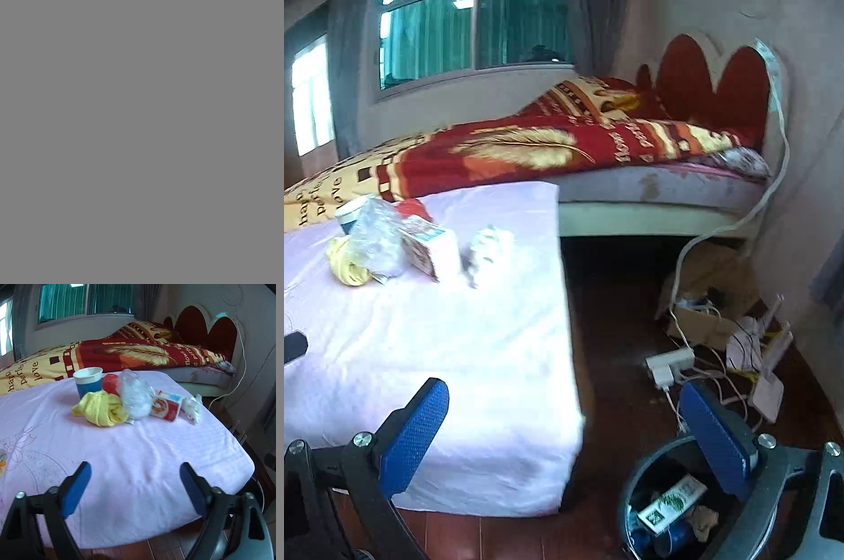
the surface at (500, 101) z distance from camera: 166 cm.
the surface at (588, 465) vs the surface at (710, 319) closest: The surface at (588, 465).
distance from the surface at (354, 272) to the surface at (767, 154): 106 cm.
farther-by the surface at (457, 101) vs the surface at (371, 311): 136 cm.
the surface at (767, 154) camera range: 65 cm.
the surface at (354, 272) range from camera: 28 cm.
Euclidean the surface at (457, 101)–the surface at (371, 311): 199 cm.
